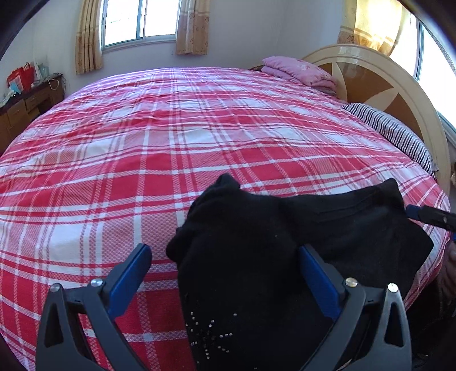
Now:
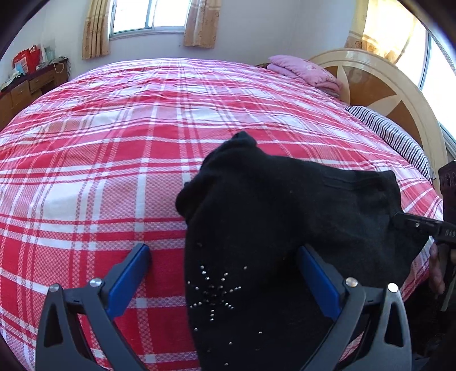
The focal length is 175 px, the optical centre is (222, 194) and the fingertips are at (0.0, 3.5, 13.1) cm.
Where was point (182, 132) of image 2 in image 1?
[175, 161]
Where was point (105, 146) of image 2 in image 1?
[100, 184]
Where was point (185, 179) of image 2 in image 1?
[179, 218]
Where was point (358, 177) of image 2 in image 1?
[358, 198]
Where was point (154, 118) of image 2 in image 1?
[146, 146]
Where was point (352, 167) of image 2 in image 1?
[353, 177]
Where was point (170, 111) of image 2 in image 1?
[162, 135]
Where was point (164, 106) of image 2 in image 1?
[156, 129]
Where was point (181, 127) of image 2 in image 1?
[173, 155]
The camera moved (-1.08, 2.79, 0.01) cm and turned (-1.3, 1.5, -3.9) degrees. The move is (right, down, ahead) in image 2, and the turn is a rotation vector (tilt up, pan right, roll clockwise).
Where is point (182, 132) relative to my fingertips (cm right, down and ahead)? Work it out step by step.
Match in image 1: (175, 161)
Lens distortion: too large to triangulate
Depth by eye: about 20.3 cm
Right of the camera: about -5.0 cm
Down from the camera: about -7.7 cm
From the fingertips = (right, down, depth) - fingertips = (-5.0, -7.7, 20.3) - (0.0, 3.5, 13.1) = (-5.0, -11.2, 7.2) cm
Between the fingers? no
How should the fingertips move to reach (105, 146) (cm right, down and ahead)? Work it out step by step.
Match in image 1: (100, 184)
Lens distortion: too large to triangulate
Depth by eye: about 16.0 cm
Right of the camera: about -13.3 cm
Down from the camera: about -5.4 cm
From the fingertips = (right, down, depth) - fingertips = (-13.3, -5.4, 16.0) - (0.0, 3.5, 13.1) = (-13.3, -8.9, 2.9) cm
Between the fingers? no
